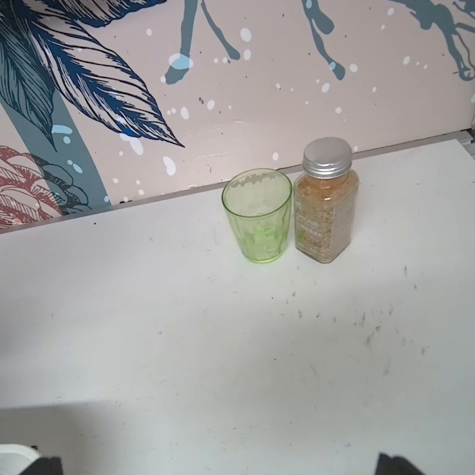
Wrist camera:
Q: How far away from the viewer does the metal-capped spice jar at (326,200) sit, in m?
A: I'd estimate 0.310 m.
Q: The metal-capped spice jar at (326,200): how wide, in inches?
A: Probably around 2.4 in.
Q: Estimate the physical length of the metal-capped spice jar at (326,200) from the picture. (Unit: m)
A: 0.119 m, roughly.
